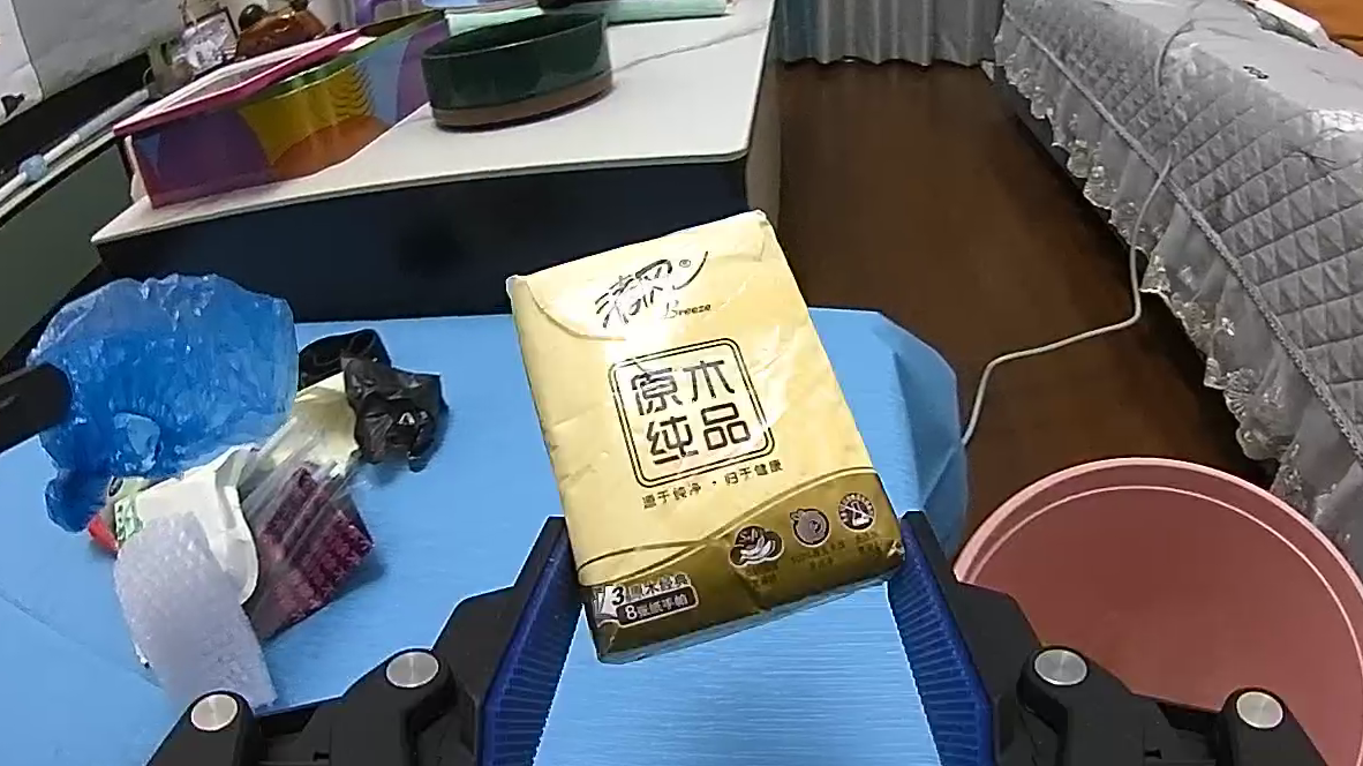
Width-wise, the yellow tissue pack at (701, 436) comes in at 50 mm.
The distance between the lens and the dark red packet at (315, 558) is 266 mm.
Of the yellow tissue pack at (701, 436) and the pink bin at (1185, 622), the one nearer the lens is the yellow tissue pack.
